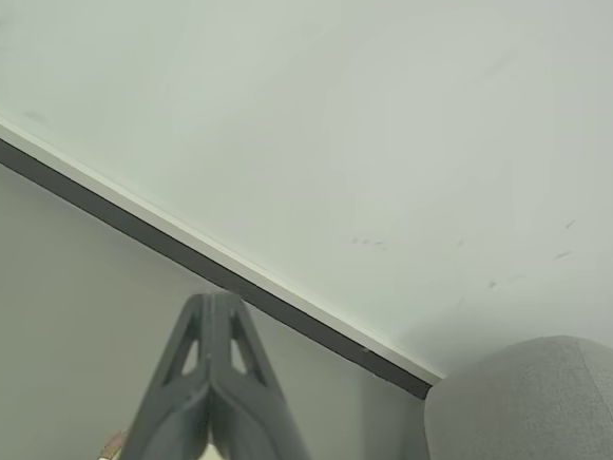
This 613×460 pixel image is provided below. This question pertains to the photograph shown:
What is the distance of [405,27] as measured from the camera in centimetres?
61.7

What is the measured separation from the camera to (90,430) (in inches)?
20.58

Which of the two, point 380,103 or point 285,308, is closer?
point 380,103

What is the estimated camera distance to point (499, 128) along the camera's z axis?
2.237 feet

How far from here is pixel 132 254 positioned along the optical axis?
0.743 meters

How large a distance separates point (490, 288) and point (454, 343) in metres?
0.119

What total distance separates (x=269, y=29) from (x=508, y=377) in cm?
51.4

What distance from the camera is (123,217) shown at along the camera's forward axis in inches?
29.14

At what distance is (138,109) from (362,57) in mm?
280

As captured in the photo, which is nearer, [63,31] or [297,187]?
[63,31]

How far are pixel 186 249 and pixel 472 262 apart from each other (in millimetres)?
418

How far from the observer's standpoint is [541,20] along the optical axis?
618 millimetres

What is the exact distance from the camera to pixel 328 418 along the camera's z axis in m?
0.775

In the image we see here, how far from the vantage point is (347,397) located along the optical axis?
2.725 ft

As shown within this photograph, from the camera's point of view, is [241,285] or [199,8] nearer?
[199,8]

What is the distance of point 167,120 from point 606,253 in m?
0.625

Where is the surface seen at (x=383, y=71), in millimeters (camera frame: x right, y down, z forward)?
(86, -182, 642)

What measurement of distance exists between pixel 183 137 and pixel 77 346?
1.000 ft

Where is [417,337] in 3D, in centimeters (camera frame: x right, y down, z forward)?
(18.0, 17.7, 87.0)

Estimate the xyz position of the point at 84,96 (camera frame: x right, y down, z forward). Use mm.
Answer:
(-284, -175, 644)

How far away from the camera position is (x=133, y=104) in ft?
2.141
